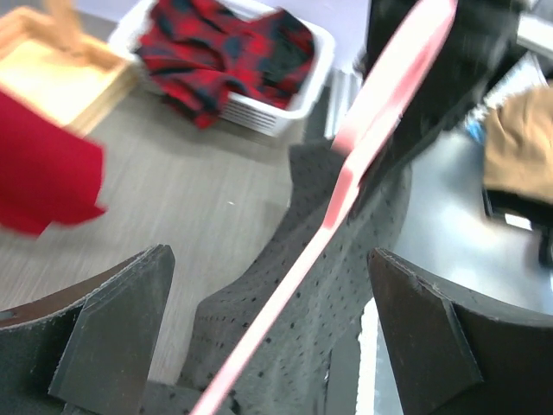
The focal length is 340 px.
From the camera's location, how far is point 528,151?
0.66 m

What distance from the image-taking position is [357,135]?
9.6 centimetres

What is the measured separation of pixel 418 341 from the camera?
0.318ft

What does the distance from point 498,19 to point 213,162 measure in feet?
1.68

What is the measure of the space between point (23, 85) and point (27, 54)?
0.261ft

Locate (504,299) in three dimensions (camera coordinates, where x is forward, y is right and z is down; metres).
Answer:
(0.584, 0.395, 0.157)

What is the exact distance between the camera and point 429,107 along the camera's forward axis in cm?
15.7

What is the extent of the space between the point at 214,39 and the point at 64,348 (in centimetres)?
68.6

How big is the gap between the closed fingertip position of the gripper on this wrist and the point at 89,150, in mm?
314

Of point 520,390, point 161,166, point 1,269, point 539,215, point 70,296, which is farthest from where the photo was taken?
point 539,215

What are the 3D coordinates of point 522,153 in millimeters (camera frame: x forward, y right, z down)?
(665, 485, -111)

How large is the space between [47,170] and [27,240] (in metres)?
0.20

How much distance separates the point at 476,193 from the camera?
689mm

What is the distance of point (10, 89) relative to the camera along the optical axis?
0.58 m

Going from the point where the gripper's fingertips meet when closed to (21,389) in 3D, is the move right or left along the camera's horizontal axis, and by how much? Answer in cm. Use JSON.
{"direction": "left", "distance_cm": 4.4}

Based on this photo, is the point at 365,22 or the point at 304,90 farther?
the point at 365,22

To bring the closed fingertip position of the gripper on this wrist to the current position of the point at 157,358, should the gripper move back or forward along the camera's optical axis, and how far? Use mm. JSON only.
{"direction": "forward", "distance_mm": 291}

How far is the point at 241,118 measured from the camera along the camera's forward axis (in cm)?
61.4

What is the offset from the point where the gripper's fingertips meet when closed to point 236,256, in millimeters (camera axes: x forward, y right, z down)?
(378, -60, 55)

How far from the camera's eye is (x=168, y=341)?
45.2 centimetres

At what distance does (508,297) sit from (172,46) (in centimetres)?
76.6

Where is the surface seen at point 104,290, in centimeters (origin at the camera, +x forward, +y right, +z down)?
(9.0, -4.6, 2.1)

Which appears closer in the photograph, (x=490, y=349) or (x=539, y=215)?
(x=490, y=349)

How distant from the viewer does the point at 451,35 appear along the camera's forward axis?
5.22 inches

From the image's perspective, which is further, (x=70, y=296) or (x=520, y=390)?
(x=70, y=296)

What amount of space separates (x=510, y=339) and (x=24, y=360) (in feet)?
0.28

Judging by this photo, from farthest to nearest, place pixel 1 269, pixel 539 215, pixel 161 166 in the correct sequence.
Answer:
pixel 539 215 > pixel 161 166 > pixel 1 269
